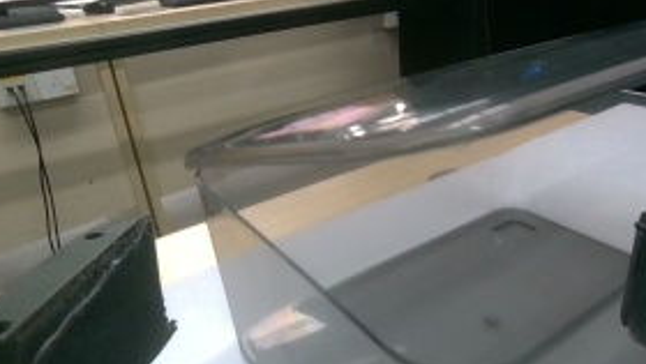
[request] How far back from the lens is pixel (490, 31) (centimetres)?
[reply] 140
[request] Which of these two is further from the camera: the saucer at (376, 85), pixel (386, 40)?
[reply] not in the image
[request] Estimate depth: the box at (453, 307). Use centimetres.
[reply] 27
